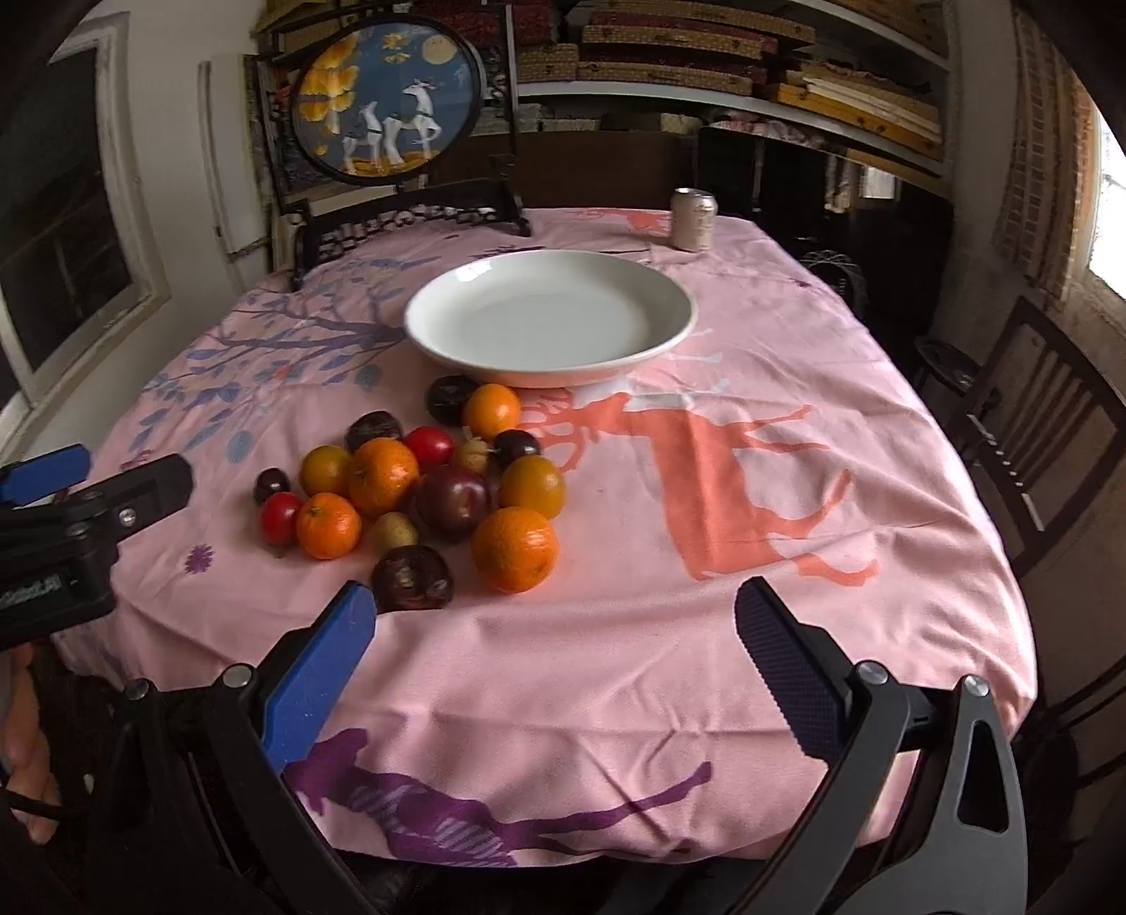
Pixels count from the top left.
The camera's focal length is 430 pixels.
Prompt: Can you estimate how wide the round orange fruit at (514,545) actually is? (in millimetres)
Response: 38 mm

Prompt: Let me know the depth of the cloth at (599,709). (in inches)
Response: 6.0 in

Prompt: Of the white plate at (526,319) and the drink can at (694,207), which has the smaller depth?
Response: the white plate

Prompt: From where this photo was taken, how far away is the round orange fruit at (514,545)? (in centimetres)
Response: 18.7 cm

